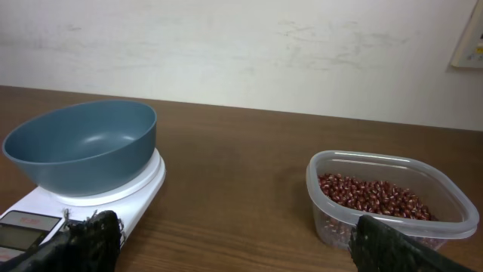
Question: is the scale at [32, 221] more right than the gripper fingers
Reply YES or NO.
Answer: NO

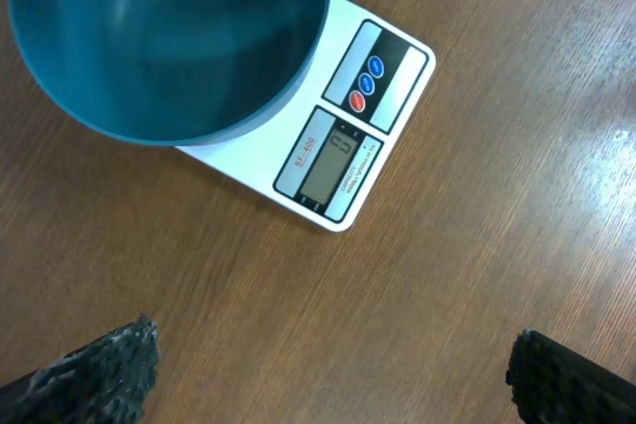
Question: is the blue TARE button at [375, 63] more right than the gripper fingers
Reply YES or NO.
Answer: YES

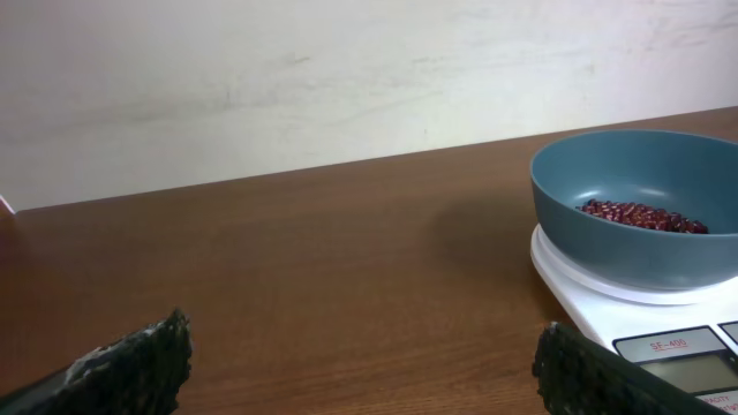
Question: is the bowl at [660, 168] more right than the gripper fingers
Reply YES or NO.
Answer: YES

